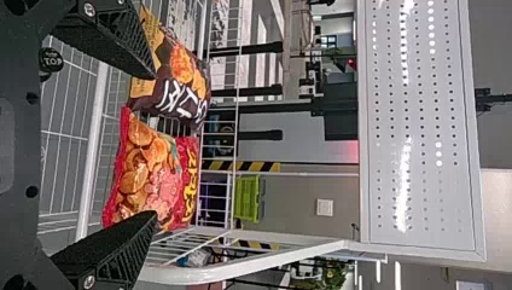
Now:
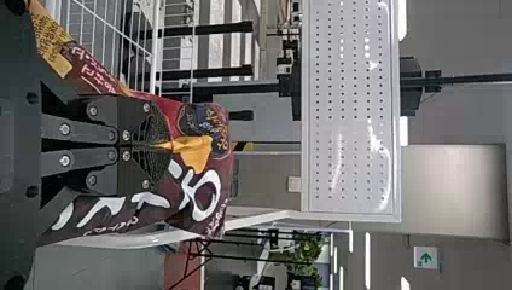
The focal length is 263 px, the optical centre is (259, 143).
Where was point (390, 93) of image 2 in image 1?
[464, 108]
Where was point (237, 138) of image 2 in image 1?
[264, 158]
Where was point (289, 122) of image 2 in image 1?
[320, 142]
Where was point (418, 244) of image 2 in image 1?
[461, 279]
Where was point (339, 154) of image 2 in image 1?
[405, 176]
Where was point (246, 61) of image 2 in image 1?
[270, 81]
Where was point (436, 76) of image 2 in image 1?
[485, 94]
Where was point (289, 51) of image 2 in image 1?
[311, 72]
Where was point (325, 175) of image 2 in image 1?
[388, 201]
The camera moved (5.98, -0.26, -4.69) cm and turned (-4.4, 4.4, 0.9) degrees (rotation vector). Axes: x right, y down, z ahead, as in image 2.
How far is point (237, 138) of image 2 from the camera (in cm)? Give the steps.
Same point in image 1: (264, 158)
Lens distortion: small
Corrected for the turn = (264, 158) rotated by (4.4, -4.4, -0.9) degrees = (244, 138)
Disparity in x = 244 - 237 = 7 px, too small to triangulate
Depth ~ 233.0 cm
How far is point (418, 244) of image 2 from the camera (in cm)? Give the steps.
Same point in image 1: (461, 279)
Lens distortion: small
Corrected for the turn = (461, 279) rotated by (4.4, -4.4, -0.9) degrees = (426, 245)
Disparity in x = 426 - 418 = 8 px, too small to triangulate
Depth ~ 272.9 cm
